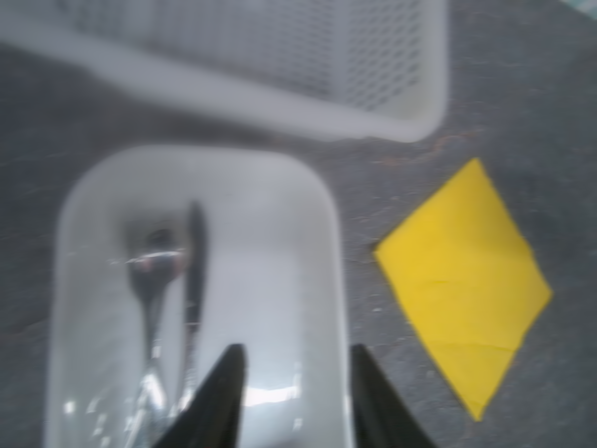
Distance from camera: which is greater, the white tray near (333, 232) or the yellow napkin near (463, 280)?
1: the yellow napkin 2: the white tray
1: the yellow napkin
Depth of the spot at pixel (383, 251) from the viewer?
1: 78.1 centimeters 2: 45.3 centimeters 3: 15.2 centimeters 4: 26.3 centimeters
4: 26.3 centimeters
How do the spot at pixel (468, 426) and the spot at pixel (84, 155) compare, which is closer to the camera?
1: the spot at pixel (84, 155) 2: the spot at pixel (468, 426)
1: the spot at pixel (84, 155)
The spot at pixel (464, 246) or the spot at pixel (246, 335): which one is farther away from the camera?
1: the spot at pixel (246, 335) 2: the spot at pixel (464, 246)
2: the spot at pixel (464, 246)
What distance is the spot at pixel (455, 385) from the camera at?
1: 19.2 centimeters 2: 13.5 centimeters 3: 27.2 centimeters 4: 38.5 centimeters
3: 27.2 centimeters
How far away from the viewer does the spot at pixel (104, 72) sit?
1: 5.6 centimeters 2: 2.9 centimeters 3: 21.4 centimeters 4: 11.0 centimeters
4: 11.0 centimeters
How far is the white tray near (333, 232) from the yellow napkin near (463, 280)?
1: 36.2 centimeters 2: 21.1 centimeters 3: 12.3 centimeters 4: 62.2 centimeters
2: 21.1 centimeters
